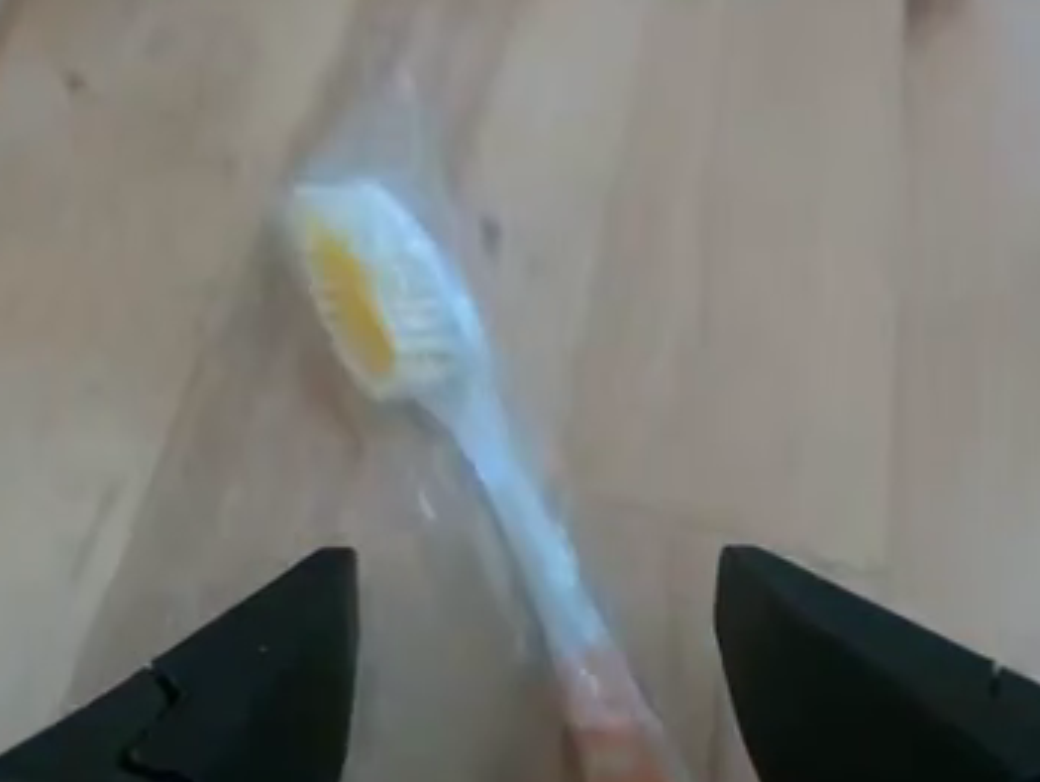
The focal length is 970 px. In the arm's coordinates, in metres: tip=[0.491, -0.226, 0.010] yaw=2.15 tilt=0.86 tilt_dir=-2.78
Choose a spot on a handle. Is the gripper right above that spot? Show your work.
Handle: pixel (610, 756)
Going straight down, the gripper lands at: (506, 604)
Gap right in the picture ≈ 0.012 m
Gap up in the picture ≈ -0.018 m
Picture right, in the arm's axes = (cos(yaw), sin(yaw)) = (cos(2.15), sin(2.15)) = (-0.547, 0.837)
Picture up, in the arm's axes = (-sin(yaw), cos(yaw)) = (-0.837, -0.547)
Move = gap right · picture right + gap up · picture up = 0.012 · (-0.547, 0.837) + (-0.018) · (-0.837, -0.547) = (0.009, 0.020) m
Target = tip + move = (0.491, -0.226) + (0.009, 0.020) = (0.500, -0.206) m
Distance to move = √(0.009² + 0.020²) = 0.022 m
Lined up (within 0.02 m)? 0.022 ≥ 0.02, so no
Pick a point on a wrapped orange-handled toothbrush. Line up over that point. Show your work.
Wrapped orange-handled toothbrush: pixel (482, 474)
Going straight down, the gripper lands at: (506, 604)
Gap right in the picture ≈ -0.003 m
Gap up in the picture ≈ 0.017 m
Picture right, in the arm's axes = (cos(yaw), sin(yaw)) = (cos(2.15), sin(2.15)) = (-0.547, 0.837)
Picture up, in the arm's axes = (-sin(yaw), cos(yaw)) = (-0.837, -0.547)
Move = gap right · picture right + gap up · picture up = -0.003 · (-0.547, 0.837) + 0.017 · (-0.837, -0.547) = (-0.013, -0.012) m
Target = tip + move = (0.491, -0.226) + (-0.013, -0.012) = (0.478, -0.238) m
Distance to move = √((-0.013)² + (-0.012)²) = 0.018 m
Lined up before moving (within 0.02 m)? 0.018 < 0.02, so yes
